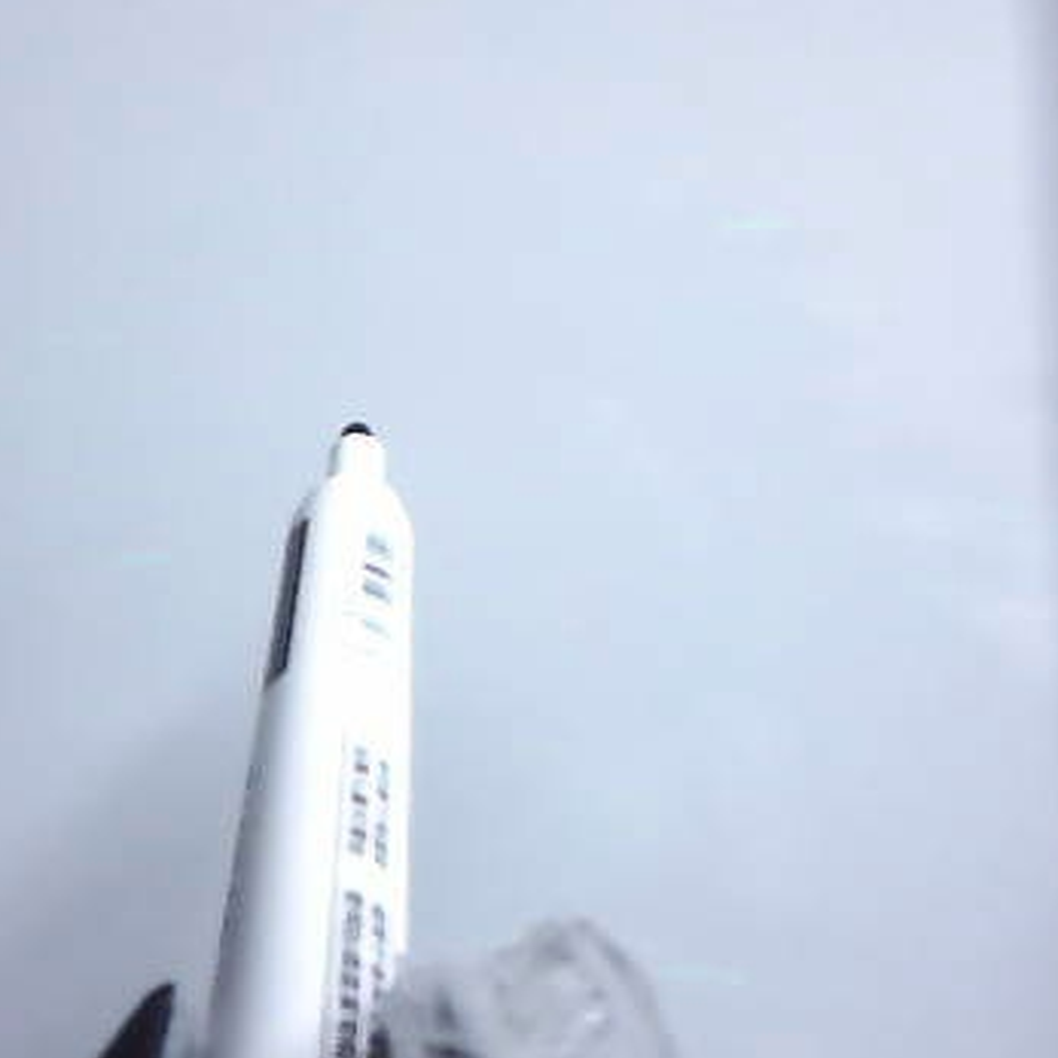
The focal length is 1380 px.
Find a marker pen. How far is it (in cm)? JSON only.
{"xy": [315, 913], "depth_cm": 10.5}
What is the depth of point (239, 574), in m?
0.309
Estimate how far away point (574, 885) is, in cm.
28.9
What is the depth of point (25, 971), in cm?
32.4
